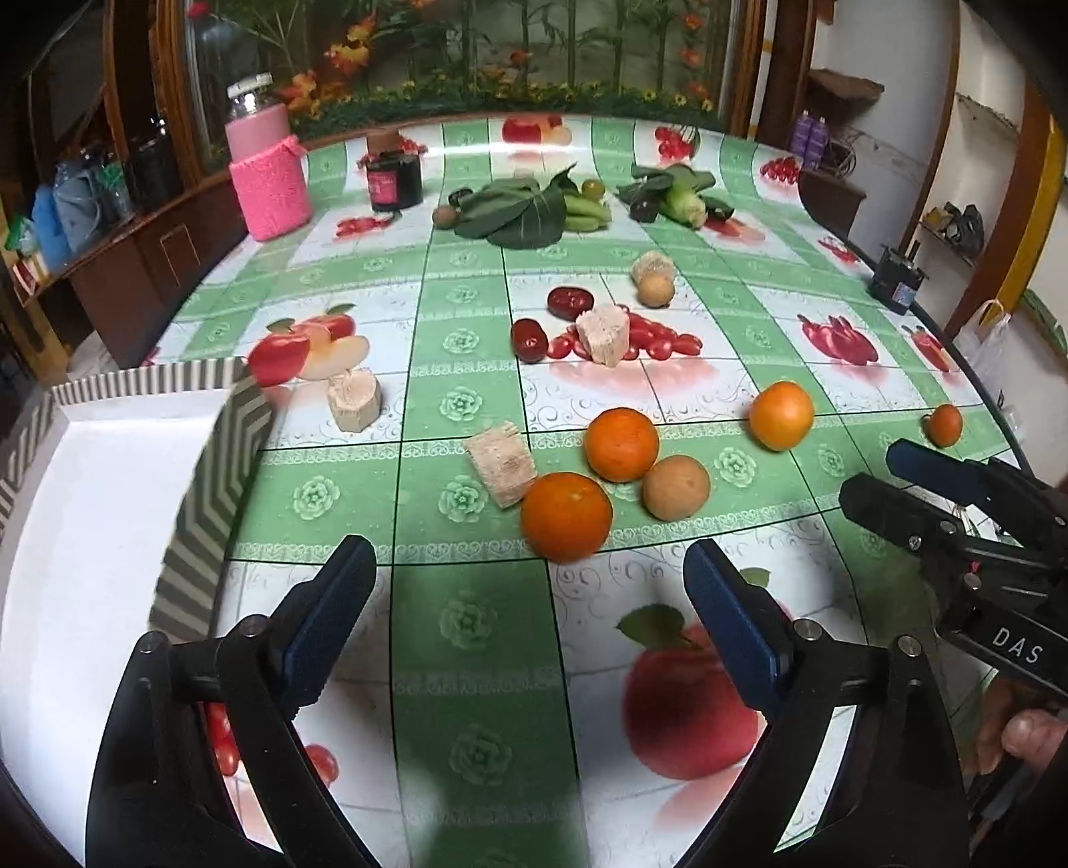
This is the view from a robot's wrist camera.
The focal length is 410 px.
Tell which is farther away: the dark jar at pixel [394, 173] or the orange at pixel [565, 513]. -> The dark jar
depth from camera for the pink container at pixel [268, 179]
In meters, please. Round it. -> Approx. 0.29 m
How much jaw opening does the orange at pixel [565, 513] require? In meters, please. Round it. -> Approx. 0.03 m
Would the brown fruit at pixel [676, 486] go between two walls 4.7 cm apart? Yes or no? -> Yes
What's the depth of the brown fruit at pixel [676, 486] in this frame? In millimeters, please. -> Approx. 147 mm
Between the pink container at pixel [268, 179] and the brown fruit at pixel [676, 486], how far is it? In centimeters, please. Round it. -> Approx. 44 cm
